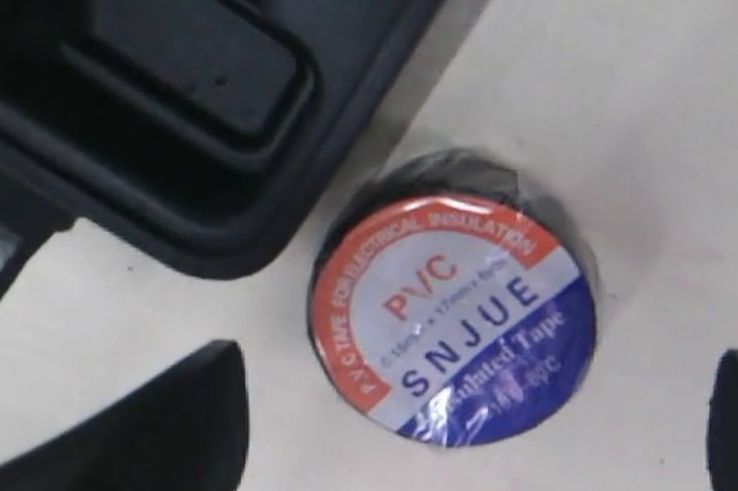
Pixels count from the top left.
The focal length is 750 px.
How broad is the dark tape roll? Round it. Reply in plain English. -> Around 0.05 m, I'd say.
